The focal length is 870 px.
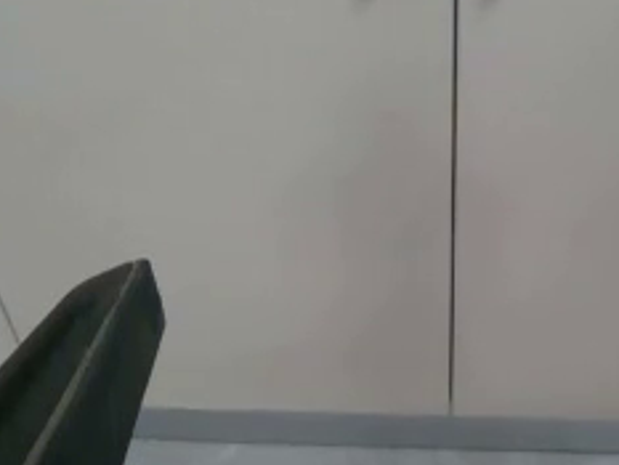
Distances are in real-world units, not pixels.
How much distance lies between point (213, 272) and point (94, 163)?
134mm

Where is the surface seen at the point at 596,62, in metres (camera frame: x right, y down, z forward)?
(0.200, -0.119, 0.593)

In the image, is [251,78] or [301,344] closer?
[251,78]

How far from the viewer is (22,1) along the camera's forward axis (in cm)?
62.9

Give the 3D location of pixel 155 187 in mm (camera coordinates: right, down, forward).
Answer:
(-119, -34, 711)

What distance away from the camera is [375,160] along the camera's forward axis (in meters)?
0.670

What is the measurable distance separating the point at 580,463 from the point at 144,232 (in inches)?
21.25

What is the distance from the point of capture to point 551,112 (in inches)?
24.50

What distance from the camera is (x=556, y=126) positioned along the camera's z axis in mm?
628

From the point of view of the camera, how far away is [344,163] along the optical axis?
676mm

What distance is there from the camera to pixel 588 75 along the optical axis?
0.601 metres

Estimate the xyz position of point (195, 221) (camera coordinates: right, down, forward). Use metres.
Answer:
(-0.091, -0.008, 0.730)

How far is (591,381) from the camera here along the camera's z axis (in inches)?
31.27

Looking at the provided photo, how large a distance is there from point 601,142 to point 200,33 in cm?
29.9

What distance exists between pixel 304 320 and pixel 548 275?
0.223 meters

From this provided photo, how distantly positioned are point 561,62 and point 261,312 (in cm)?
34.7

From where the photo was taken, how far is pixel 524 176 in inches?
25.97

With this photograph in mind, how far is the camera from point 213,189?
2.316 ft

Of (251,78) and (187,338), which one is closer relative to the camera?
(251,78)

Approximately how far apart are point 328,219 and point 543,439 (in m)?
0.411
